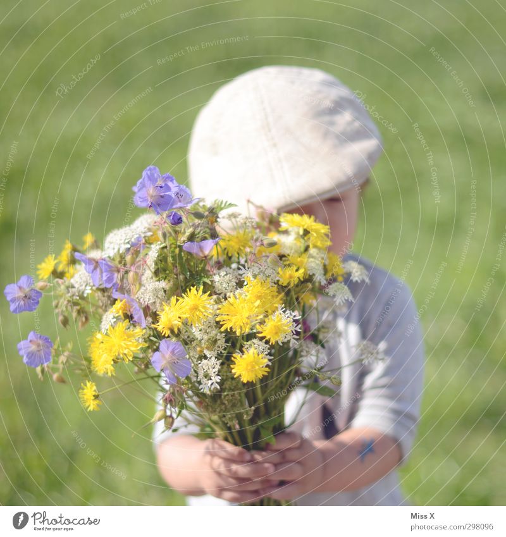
**Question:** Which is more close to camera, the bouquet stems bundle or the white flat cap?
[a] the bouquet stems bundle [b] the white flat cap
**Answer:** a

**Question:** how far away is the child from the camera in this shot
[a] 100.9 cm [b] 153.1 cm [c] 232.3 cm [d] 352.3 cm
**Answer:** a

**Question:** Compute the norm of the vector from the white flat cap near (281,140) to the child near (325,183).
[a] 12.9 cm [b] 3.6 cm [c] 6.8 cm
**Answer:** c

**Question:** How far are the bouquet stems bundle near (194,310) and point (334,423) from each other?
[a] 78.0 cm [b] 43.5 cm
**Answer:** b

**Question:** How far apart, point to point, are point (108,357) and point (15,293)?
[a] 6.6 cm [b] 20.1 cm [c] 11.5 cm
**Answer:** c

**Question:** Is point (108,357) farther from the camera than point (360,331), or is it the other way around?
[a] point (360,331) [b] point (108,357)
**Answer:** a

**Question:** Give the depth of point (15,293) relative to the camera.
[a] 160.4 cm [b] 85.3 cm [c] 301.4 cm
**Answer:** b

